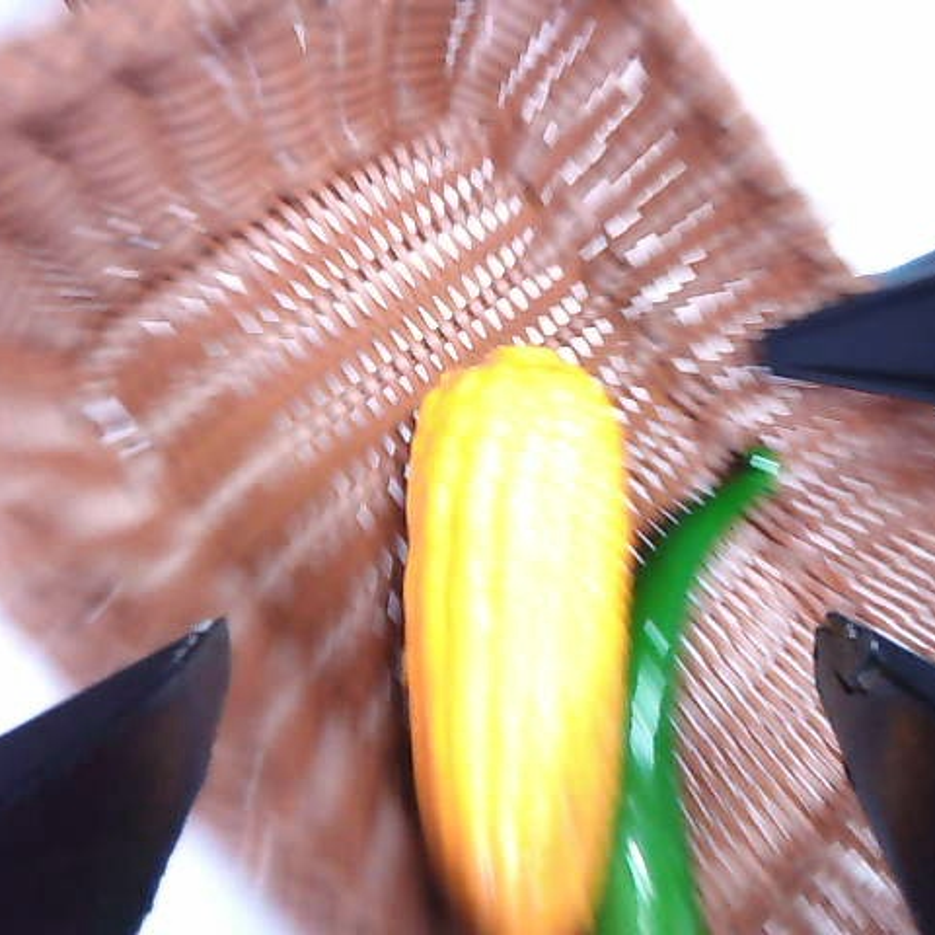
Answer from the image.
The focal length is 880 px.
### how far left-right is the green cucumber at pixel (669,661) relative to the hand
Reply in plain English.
That's 37 millimeters to the right.

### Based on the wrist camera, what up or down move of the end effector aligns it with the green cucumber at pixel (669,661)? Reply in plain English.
57 millimeters down in the wrist view.

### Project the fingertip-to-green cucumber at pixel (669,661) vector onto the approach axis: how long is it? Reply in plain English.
It's 85 millimeters.

